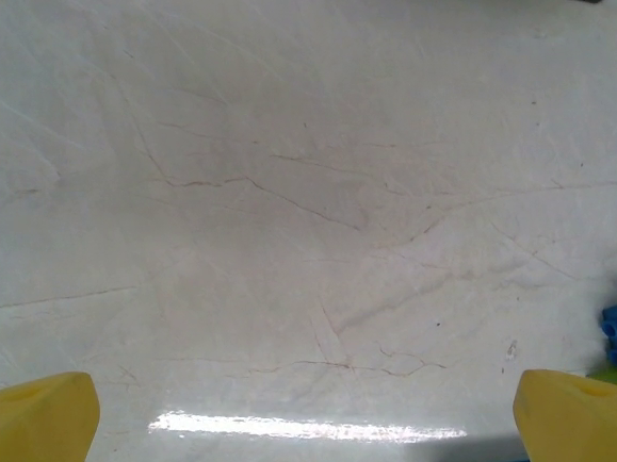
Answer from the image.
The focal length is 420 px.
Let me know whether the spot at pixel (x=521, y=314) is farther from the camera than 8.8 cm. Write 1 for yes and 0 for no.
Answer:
1
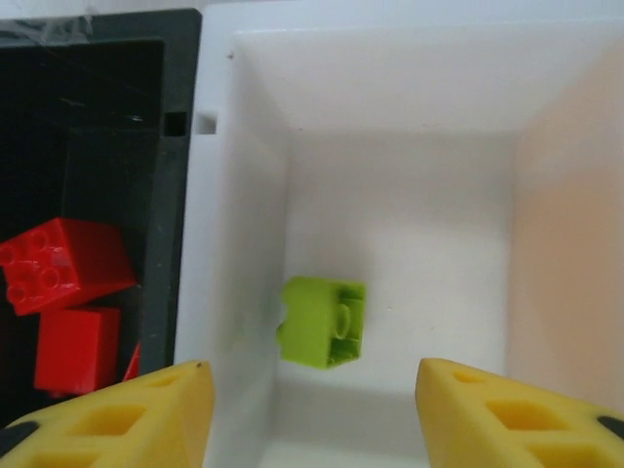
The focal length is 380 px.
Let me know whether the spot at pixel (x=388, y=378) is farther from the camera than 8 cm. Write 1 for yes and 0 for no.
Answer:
1
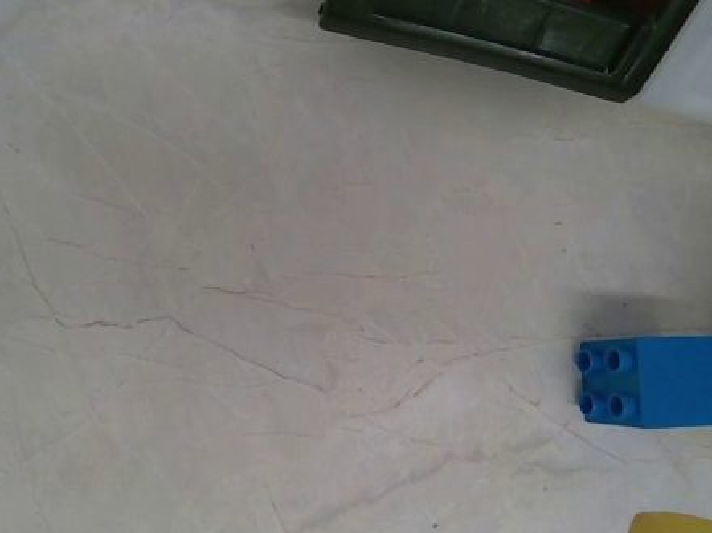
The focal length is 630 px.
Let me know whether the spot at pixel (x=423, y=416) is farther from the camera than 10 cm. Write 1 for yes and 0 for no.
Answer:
1
